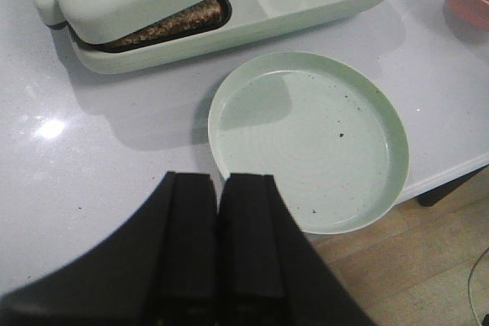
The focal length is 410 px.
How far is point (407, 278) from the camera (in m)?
1.093
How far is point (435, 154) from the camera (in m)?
0.397
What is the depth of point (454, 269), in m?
1.119
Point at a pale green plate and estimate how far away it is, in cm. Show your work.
Location: (297, 117)
Endpoints: (225, 80), (397, 195)
Size in the image = sqrt((397 - 225)^2 + (195 - 80)^2) = 207 px
Physical size ≈ 18.1 cm
Distance from the camera = focal length * physical size / size in the image = 410 * 18.1 / 207 = 35.9 cm
